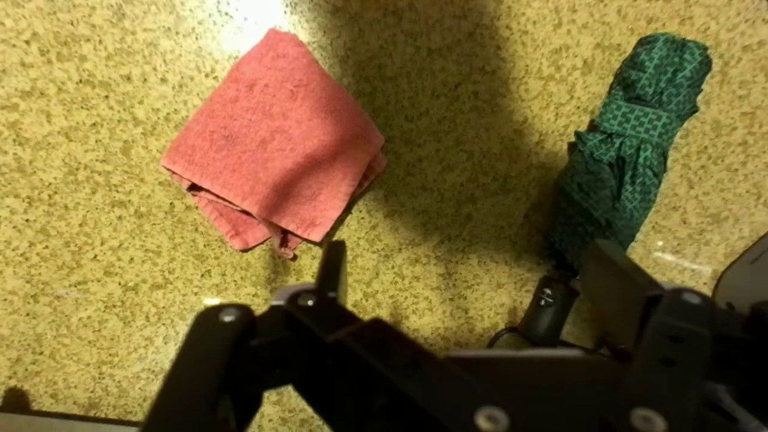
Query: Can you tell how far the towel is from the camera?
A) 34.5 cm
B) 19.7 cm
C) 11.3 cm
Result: A
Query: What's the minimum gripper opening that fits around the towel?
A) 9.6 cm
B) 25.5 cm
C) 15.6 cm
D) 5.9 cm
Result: C
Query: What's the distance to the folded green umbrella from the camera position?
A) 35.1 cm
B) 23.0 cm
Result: A
